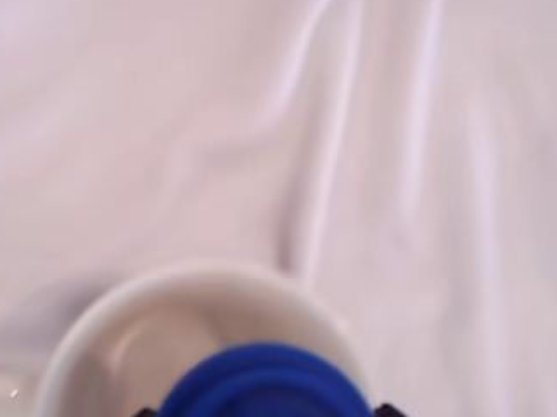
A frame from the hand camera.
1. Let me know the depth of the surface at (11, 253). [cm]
25.4 centimetres
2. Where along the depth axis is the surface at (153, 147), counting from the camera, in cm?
27.3 centimetres
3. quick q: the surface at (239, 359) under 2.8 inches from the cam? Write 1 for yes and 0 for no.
0
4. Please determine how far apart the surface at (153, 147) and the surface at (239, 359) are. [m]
0.166 metres
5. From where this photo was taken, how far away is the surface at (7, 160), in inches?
10.2 inches
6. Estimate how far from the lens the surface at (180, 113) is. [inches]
10.9 inches
